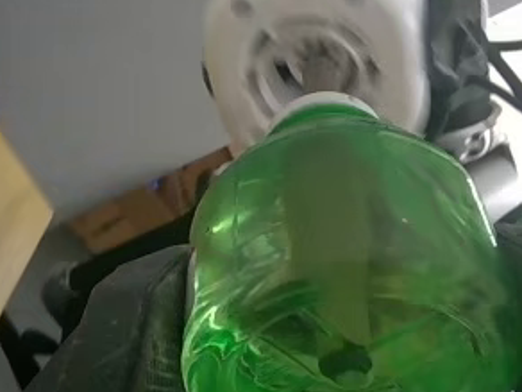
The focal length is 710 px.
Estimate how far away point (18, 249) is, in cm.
53.0
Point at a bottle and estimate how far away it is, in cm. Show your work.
Position in the image: (353, 333)
Opposite edges: (194, 268), (511, 292)
Span in the image = √((511 - 194)² + (292 - 268)²) = 318 px
True span ≈ 4.0 cm
Depth = focal length · true span / span in the image = 710 · 4.0 / 318 = 8.9 cm
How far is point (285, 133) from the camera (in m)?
0.108
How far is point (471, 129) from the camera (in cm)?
24.0
